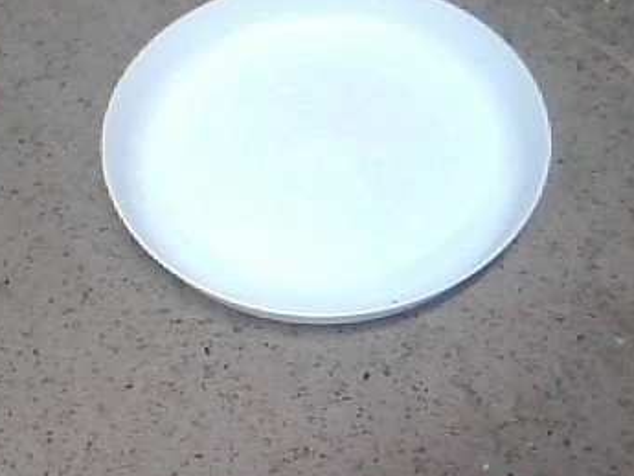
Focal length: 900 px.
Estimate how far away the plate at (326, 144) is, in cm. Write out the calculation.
Actual span: about 18.2 cm
Edges: (101, 149), (548, 149)
Apparent span = 548 - 101 = 447 px
Depth = focal length * actual span / apparent span = 900 * 18.2 / 447 = 36.6 cm
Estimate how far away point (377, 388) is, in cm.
33.5
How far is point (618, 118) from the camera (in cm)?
39.2
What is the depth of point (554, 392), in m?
0.330
